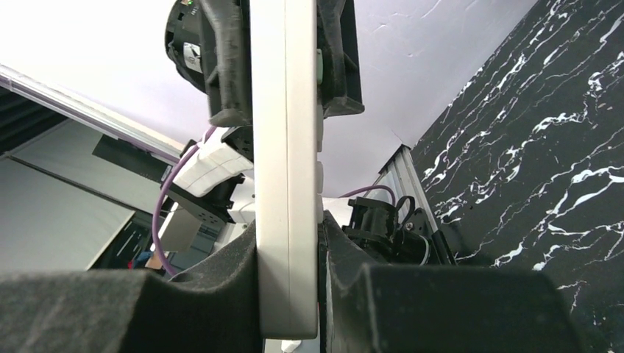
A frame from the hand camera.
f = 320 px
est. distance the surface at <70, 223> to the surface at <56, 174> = 50.5 cm.
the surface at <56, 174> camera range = 293.7 cm.
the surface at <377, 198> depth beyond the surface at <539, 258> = 42.3 cm.
